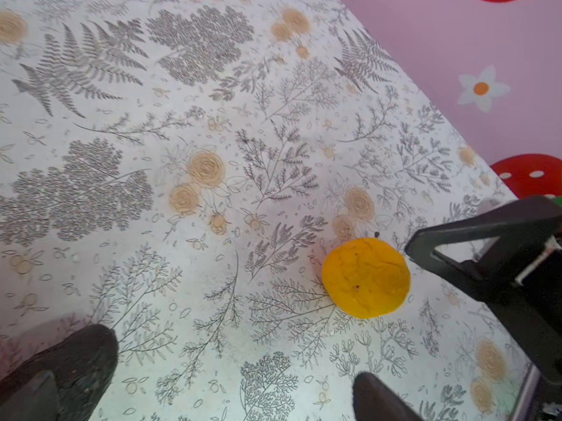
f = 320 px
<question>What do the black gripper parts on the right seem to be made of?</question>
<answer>Black plastic, it seems.</answer>
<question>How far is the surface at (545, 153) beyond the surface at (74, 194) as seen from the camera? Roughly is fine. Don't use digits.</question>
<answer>two hundred ninety-nine millimetres</answer>
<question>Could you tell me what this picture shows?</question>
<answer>A small round yellow object sits on a pale surface printed with ferns, leafy sprigs and flowers, with dark gripper parts at the edges and a pink patterned area in the top right corner.</answer>
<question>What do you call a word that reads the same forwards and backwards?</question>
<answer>It's called a palindrome.</answer>
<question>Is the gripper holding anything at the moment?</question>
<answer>No, the gripper doesn't appear to be holding anything.</answer>
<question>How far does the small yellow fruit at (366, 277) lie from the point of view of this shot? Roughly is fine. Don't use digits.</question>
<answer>two hundred ninety-four millimetres</answer>
